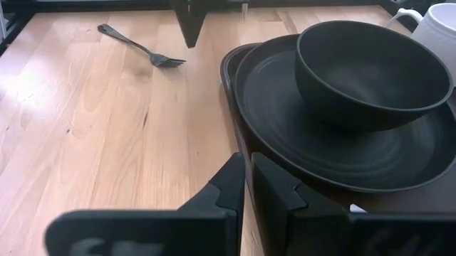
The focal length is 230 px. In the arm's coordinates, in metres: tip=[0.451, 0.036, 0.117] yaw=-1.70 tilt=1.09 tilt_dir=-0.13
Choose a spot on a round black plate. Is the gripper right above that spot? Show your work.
Round black plate: at (393, 160)
Going straight down, the gripper lands at: (239, 244)
Offset right in the image: about 0.167 m
Offset up in the image: about 0.080 m
Image right, in the arm's axes = (cos(yaw), sin(yaw)) = (cos(-1.70), sin(-1.70)) = (-0.129, -0.992)
Image up, in the arm's axes = (-sin(yaw), cos(yaw)) = (0.992, -0.129)
Move = offset right * image right + offset up * image up = 0.167 * (-0.129, -0.992) + 0.080 * (0.992, -0.129) = (0.058, -0.176) m
Target = tip + move = (0.451, 0.036) + (0.058, -0.176) = (0.509, -0.140) m
Length of the move = sqrt(0.058^2 + (-0.176)^2) = 0.185 m
Lined up (within 0.02 m)? 0.185 >= 0.02, so no
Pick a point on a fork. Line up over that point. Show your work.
Fork: at (160, 60)
Going straight down, the gripper lands at: (239, 244)
Offset right in the image: about -0.116 m
Offset up in the image: about 0.253 m
Image right, in the arm's axes = (cos(yaw), sin(yaw)) = (cos(-1.70), sin(-1.70)) = (-0.129, -0.992)
Image up, in the arm's axes = (-sin(yaw), cos(yaw)) = (0.992, -0.129)
Move = offset right * image right + offset up * image up = -0.116 * (-0.129, -0.992) + 0.253 * (0.992, -0.129) = (0.266, 0.082) m
Target = tip + move = (0.451, 0.036) + (0.266, 0.082) = (0.717, 0.118) m
Length of the move = sqrt(0.266^2 + 0.082^2) = 0.278 m
Lined up before the move (within 0.02 m)? 0.278 >= 0.02, so no
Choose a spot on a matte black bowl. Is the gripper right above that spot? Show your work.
Matte black bowl: at (374, 80)
Going straight down, the gripper lands at: (239, 244)
Offset right in the image: about 0.165 m
Offset up in the image: about 0.171 m
Image right, in the arm's axes = (cos(yaw), sin(yaw)) = (cos(-1.70), sin(-1.70)) = (-0.129, -0.992)
Image up, in the arm's axes = (-sin(yaw), cos(yaw)) = (0.992, -0.129)
Move = offset right * image right + offset up * image up = 0.165 * (-0.129, -0.992) + 0.171 * (0.992, -0.129) = (0.148, -0.186) m
Target = tip + move = (0.451, 0.036) + (0.148, -0.186) = (0.599, -0.150) m
Length of the move = sqrt(0.148^2 + (-0.186)^2) = 0.238 m
Lined up (within 0.02 m)? 0.238 >= 0.02, so no
